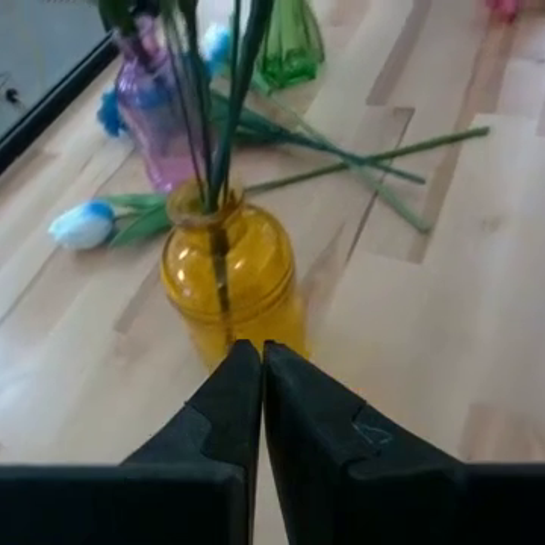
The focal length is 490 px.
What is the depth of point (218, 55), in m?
0.484
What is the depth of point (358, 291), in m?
0.305
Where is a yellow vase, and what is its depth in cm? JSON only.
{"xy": [227, 256], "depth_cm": 20.9}
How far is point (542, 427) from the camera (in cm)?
23.3
